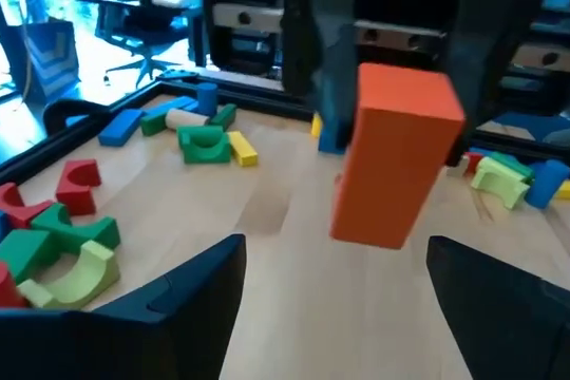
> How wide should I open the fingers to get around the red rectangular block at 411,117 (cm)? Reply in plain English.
Side to side, the width of the red rectangular block at 411,117 is about 3cm.
